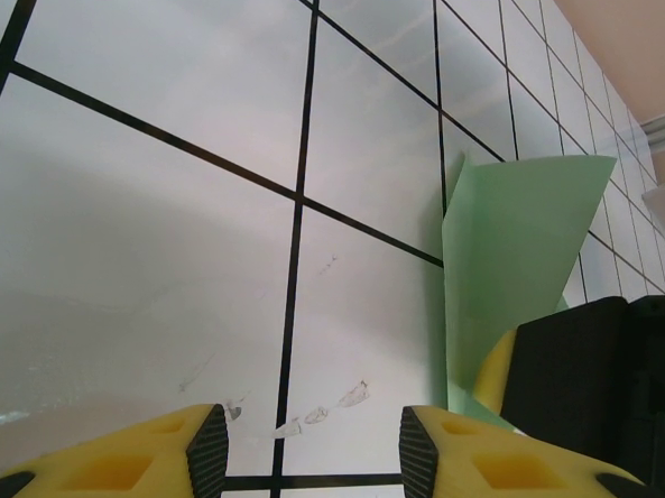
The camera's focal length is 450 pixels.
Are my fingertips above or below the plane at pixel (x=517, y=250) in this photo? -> Below.
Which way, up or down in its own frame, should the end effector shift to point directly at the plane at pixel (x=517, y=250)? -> Down.
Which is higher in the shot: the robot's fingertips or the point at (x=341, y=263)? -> The point at (x=341, y=263).
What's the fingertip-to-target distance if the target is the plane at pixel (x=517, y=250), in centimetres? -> 17.6 centimetres.
